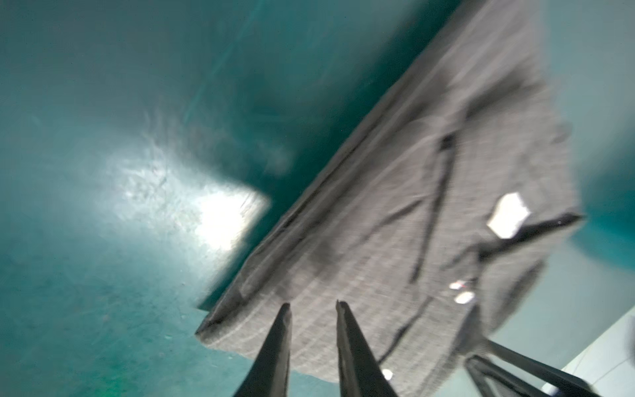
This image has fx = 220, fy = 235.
**Question:** Find the real distance, not the image one, between the spot at (x=330, y=64) and the spot at (x=380, y=64).
**Answer:** Taking depth into account, the spot at (x=330, y=64) and the spot at (x=380, y=64) are 25 mm apart.

**Question:** What distance separates the spot at (x=380, y=64) from the camera?
**Answer:** In camera coordinates, the spot at (x=380, y=64) has a depth of 106 mm.

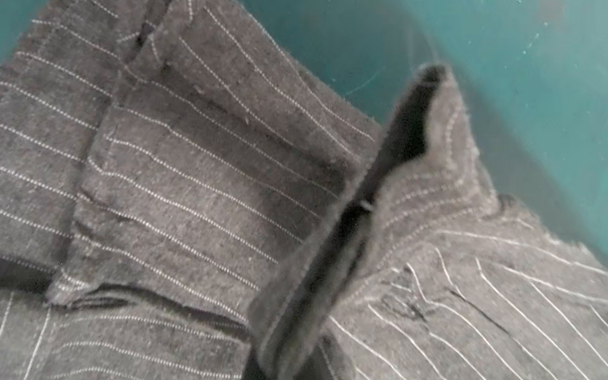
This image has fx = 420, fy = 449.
**Question:** Find the real distance, not the image one, between the spot at (x=83, y=157) and the spot at (x=84, y=81).
**Answer:** Taking depth into account, the spot at (x=83, y=157) and the spot at (x=84, y=81) are 23 mm apart.

**Question:** What distance separates the spot at (x=13, y=115) from the camera?
**Answer:** In camera coordinates, the spot at (x=13, y=115) has a depth of 122 mm.

